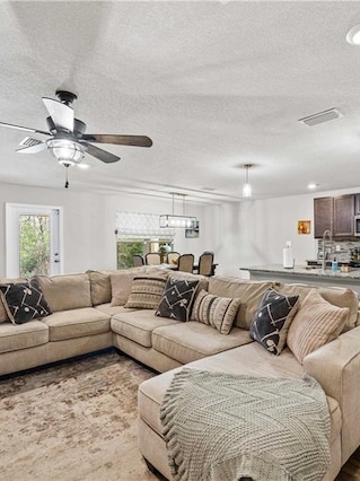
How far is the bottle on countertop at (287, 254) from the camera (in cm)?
412.1
